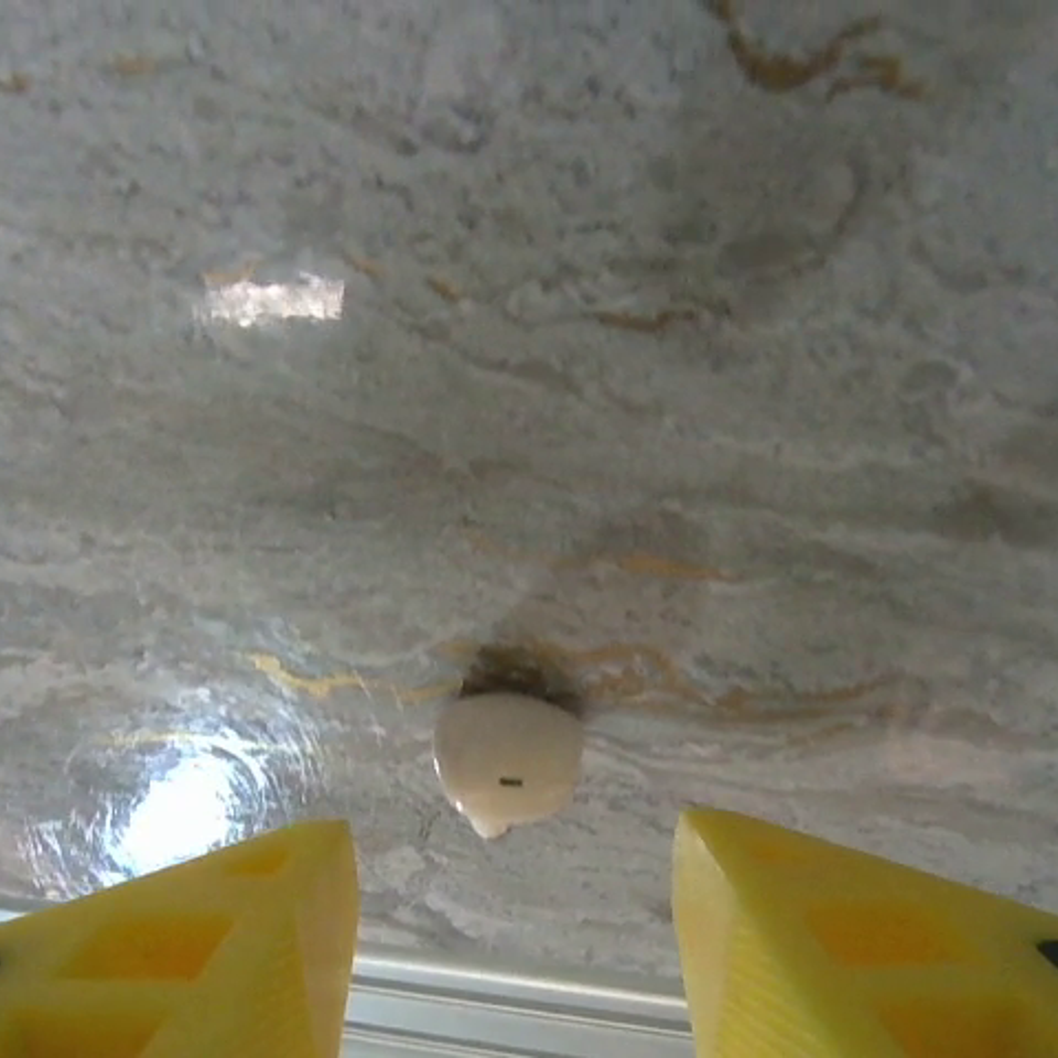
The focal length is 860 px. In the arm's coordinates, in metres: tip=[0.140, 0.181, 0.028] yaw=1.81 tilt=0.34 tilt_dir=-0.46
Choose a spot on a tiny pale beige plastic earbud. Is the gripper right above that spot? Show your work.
Tiny pale beige plastic earbud: pixel (508, 761)
Where the gripper would land: (532, 778)
Gap right in the image ≈ -0.003 m
Gap up in the image ≈ 0.002 m
Image right, in the arm's axes = (cos(yaw), sin(yaw)) = (cos(1.81), sin(1.81)) = (-0.237, 0.972)
Image up, in the arm's axes = (-sin(yaw), cos(yaw)) = (-0.972, -0.237)
Move = gap right * image right + gap up * image up = -0.003 * (-0.237, 0.972) + 0.002 * (-0.972, -0.237) = (-0.001, -0.003) m
Goal = tip + move = (0.140, 0.181) + (-0.001, -0.003) = (0.139, 0.178) m
Length of the move = sqrt((-0.001)^2 + (-0.003)^2) = 0.003 m
Lined up (within 0.02 m)? 0.003 < 0.02, so yes
